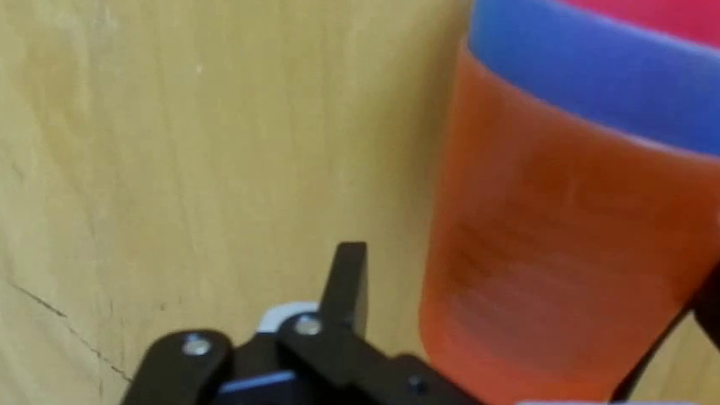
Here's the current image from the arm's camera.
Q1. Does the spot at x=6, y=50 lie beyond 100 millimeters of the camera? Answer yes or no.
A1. Yes

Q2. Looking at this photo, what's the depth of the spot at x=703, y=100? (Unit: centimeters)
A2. The camera is 11.8 centimeters from the spot at x=703, y=100.

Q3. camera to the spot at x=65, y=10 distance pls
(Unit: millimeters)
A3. 195 millimeters from the camera.

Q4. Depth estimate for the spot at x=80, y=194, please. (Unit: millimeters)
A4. Depth: 217 millimeters.

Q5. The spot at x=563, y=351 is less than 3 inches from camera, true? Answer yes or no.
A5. No

